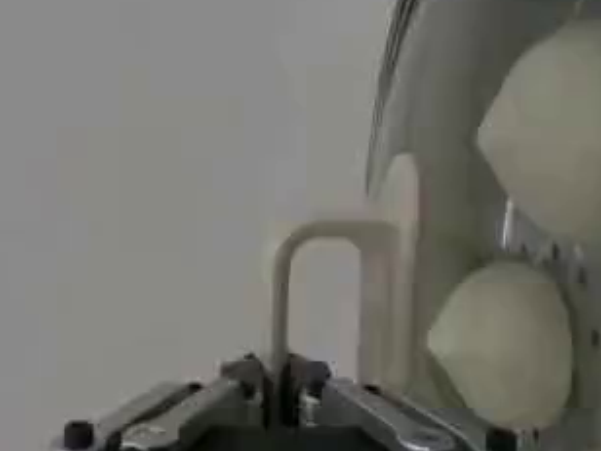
Order the surface at column 299, row 446 and the baozi @ column 590, row 133 by distance to the camera: which is closest? Tell me briefly.
The surface at column 299, row 446 sits closer.
does the surface at column 596, row 145 sit closer to the lens than the surface at column 352, row 157 does
Yes or no?
yes
Need depth of the surface at column 61, row 61 from the camera. Tell me briefly.
Maybe 49.3 cm.
What is the distance between the camera and the surface at column 258, row 102? Tell me briefly.
I'd estimate 51.8 cm.
